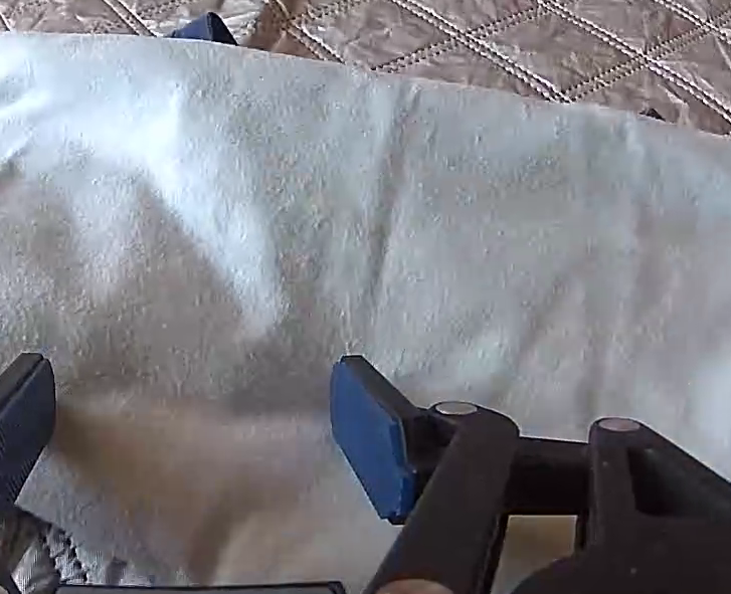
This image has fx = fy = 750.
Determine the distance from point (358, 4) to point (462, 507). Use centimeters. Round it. 25 cm
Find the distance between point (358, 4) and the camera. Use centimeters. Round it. 29 cm
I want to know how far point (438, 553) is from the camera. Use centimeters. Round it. 7 cm
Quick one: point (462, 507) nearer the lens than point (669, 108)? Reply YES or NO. YES
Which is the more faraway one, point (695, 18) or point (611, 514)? Point (695, 18)
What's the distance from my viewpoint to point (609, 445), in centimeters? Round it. 9 cm
